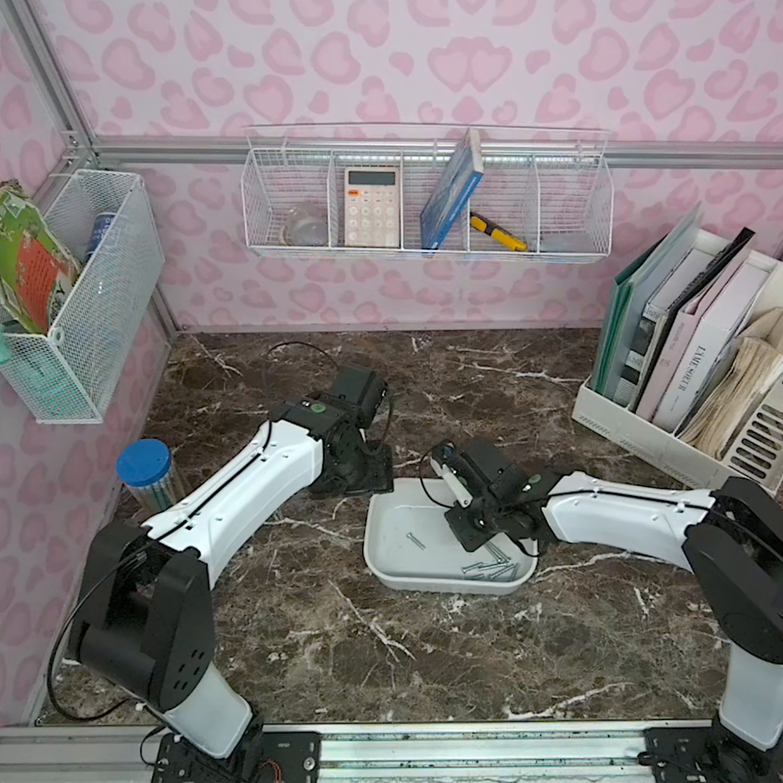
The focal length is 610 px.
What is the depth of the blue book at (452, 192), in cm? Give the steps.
Opposite edges: (422, 244), (482, 139)
True span ≈ 19.1 cm
Span in the image = √((482 - 422)² + (244 - 139)²) = 121 px
Distance = focal length · true span / span in the image = 610 · 19.1 / 121 = 96.3 cm
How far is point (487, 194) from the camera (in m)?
1.038
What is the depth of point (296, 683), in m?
0.813
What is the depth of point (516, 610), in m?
0.876
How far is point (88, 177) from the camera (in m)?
0.910
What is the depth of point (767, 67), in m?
0.893
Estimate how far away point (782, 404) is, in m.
1.085
